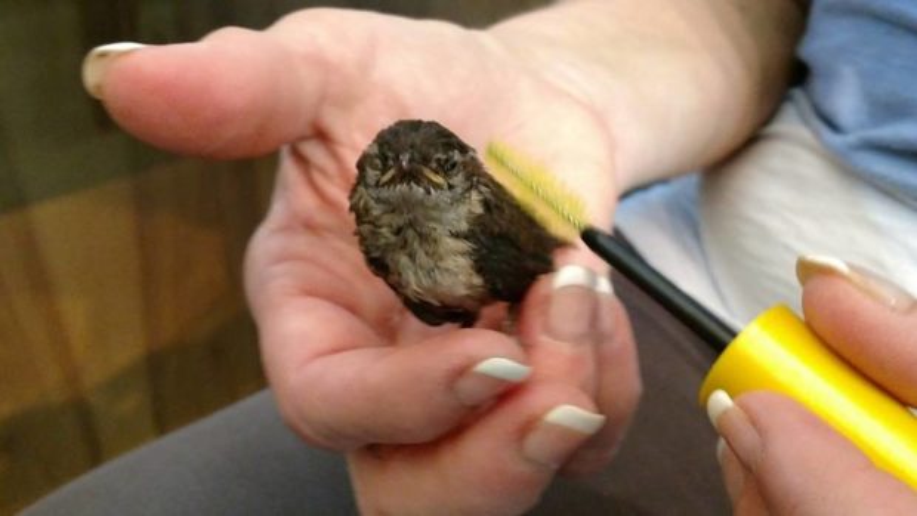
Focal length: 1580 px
Compute the depth of the black brush shaft in camera coordinates. 29.2 cm
Compute the depth of the green bristle in camera coordinates. 34.1 cm
Compute the depth of the bird seen at [442, 225] in camera coordinates. 33.5 cm
Compute the depth of the point at [645, 45] in camera coordinates. 43.3 cm
Compute the depth of the point at [561, 85] in camera coordinates. 39.9 cm
Compute the depth of the point at [799, 167] in camera coordinates. 39.3 cm
what is distance of the point at [806, 389] to the camera 28.0 cm
distance the black brush shaft seen at [660, 289] and the bird seen at [442, 225] 6.1 cm
